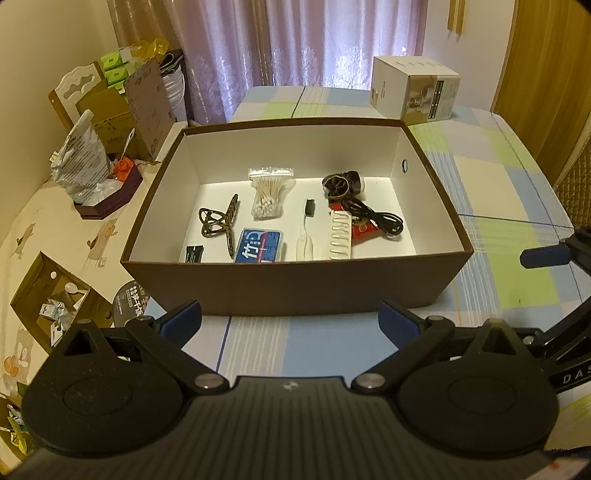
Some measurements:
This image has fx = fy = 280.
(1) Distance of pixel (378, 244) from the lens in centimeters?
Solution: I'd estimate 37.7 cm.
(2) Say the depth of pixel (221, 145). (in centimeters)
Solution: Roughly 40.7 cm.
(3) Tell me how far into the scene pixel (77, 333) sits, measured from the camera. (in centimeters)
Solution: Around 6.9 cm.
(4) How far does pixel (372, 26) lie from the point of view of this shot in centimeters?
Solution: 113.7 cm from the camera.
